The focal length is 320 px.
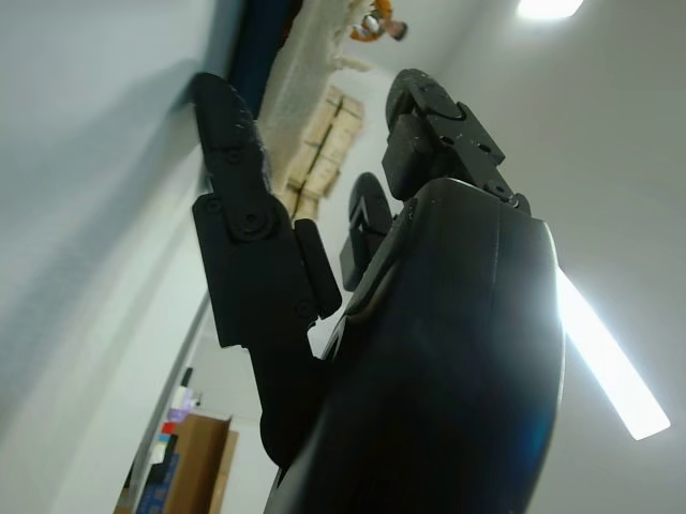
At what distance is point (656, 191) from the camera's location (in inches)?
72.86

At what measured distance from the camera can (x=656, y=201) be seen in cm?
183.2

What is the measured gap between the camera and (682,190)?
1722mm

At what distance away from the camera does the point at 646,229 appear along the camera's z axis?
1.841 m
